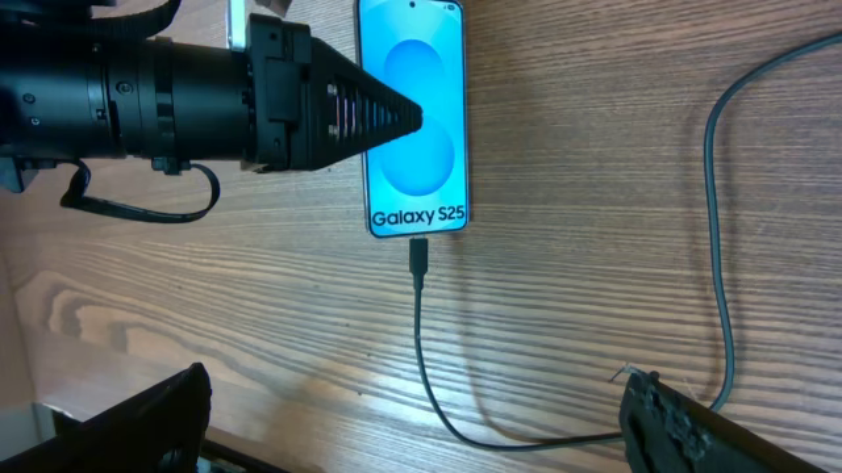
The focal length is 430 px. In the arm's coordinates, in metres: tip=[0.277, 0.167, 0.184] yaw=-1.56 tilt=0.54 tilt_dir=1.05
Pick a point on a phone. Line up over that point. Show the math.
Phone: at (411, 30)
Where the gripper would land: (561, 245)
Gap right in the picture ≈ -0.096 m
Gap up in the picture ≈ 0.133 m
Picture right, in the arm's axes = (cos(yaw), sin(yaw)) = (cos(-1.56), sin(-1.56)) = (0.011, -1.000)
Picture up, in the arm's axes = (-sin(yaw), cos(yaw)) = (1.000, 0.011)
Move = gap right × picture right + gap up × picture up = -0.096 × (0.011, -1.000) + 0.133 × (1.000, 0.011) = (0.132, 0.097) m
New position = tip + move = (0.277, 0.167) + (0.132, 0.097) = (0.409, 0.264) m
Distance to move = √(0.132² + 0.097²) = 0.164 m
Lined up before the move (within 0.02 m)? 0.164 ≥ 0.02, so no
